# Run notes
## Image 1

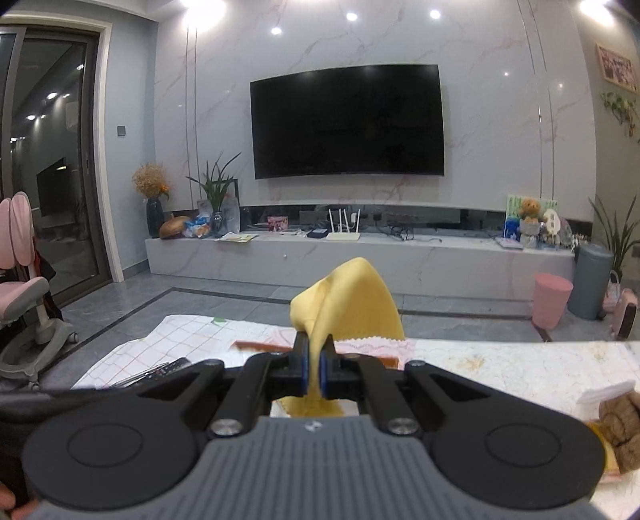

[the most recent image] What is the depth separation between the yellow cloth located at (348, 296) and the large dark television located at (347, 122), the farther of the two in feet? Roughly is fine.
5 feet
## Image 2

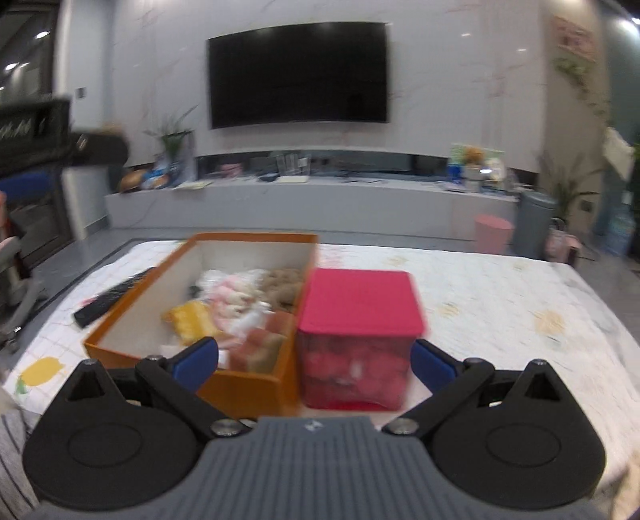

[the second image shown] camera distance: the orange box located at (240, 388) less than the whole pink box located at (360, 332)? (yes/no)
Yes
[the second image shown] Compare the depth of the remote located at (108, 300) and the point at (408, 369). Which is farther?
The remote located at (108, 300)
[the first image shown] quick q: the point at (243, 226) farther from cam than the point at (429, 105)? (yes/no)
Yes
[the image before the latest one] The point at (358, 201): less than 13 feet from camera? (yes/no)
Yes
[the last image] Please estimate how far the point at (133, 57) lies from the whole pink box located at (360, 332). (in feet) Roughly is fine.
9 feet
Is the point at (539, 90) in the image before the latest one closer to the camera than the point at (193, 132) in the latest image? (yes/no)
Yes
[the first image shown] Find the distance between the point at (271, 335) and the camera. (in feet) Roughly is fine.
2 feet
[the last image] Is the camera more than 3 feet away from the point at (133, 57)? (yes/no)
Yes
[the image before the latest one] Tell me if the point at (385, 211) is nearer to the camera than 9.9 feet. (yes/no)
Yes
